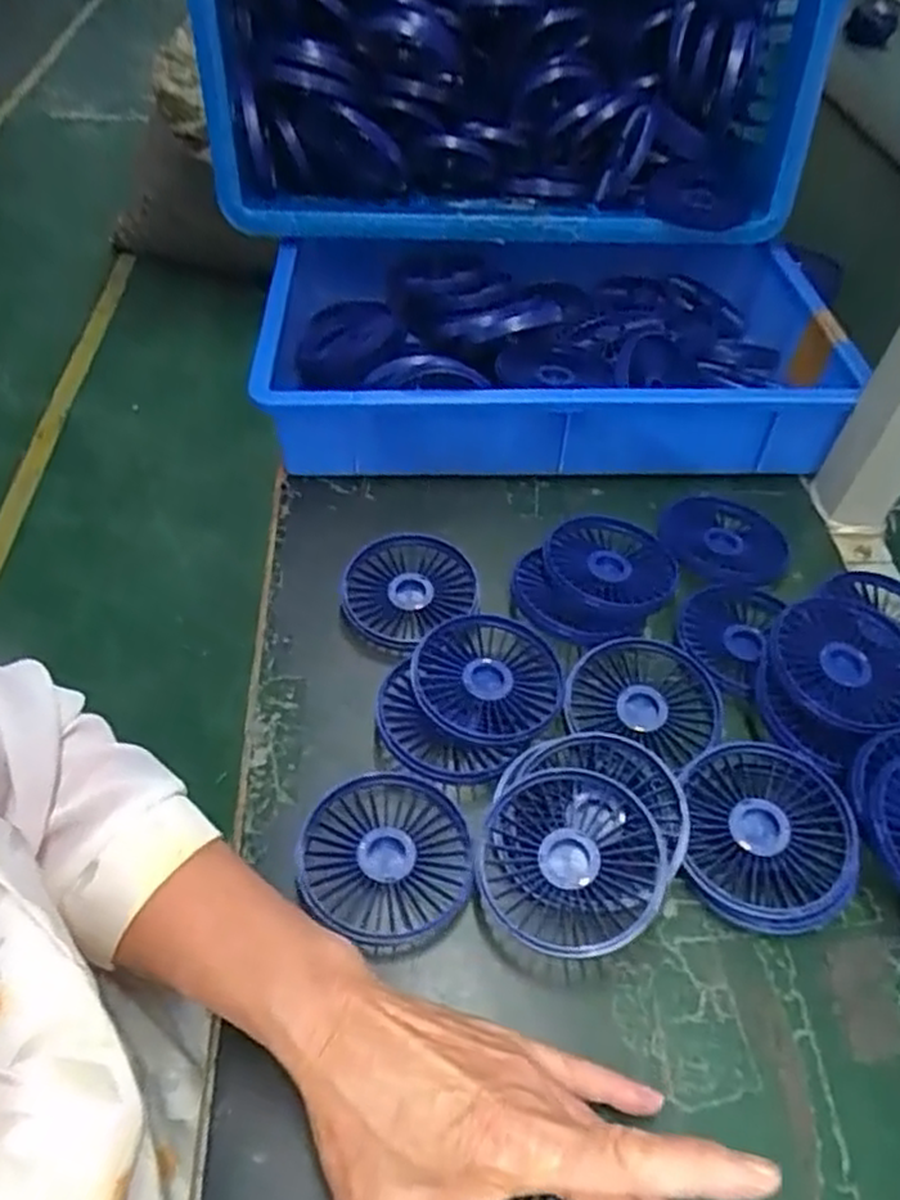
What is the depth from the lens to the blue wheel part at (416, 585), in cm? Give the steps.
Edges: (341, 592), (477, 592)
Physical span across the view ≈ 8.9 cm
Span in the image = 477 - 341 = 136 px
Focal length ≈ 800 px
Distance = focal length * physical span / span in the image = 800 * 8.9 / 136 = 52.4 cm
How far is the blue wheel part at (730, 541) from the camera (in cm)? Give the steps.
Edges: (657, 532), (787, 544)
Physical span across the view ≈ 9.1 cm
Span in the image = sqrt((787 - 657)^2 + (544 - 532)^2) = 131 px
Distance = focal length * physical span / span in the image = 800 * 9.1 / 131 = 55.6 cm
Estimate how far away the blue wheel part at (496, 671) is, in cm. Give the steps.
Edges: (410, 677), (563, 677)
Physical span across the view ≈ 9.0 cm
Span in the image = 563 - 410 = 153 px
Distance = focal length * physical span / span in the image = 800 * 9.0 / 153 = 47.1 cm
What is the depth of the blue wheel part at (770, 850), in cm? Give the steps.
Edges: (770, 744), (770, 935)
Physical span across the view ≈ 9.8 cm
Span in the image = 935 - 744 = 191 px
Distance = focal length * physical span / span in the image = 800 * 9.8 / 191 = 41.0 cm
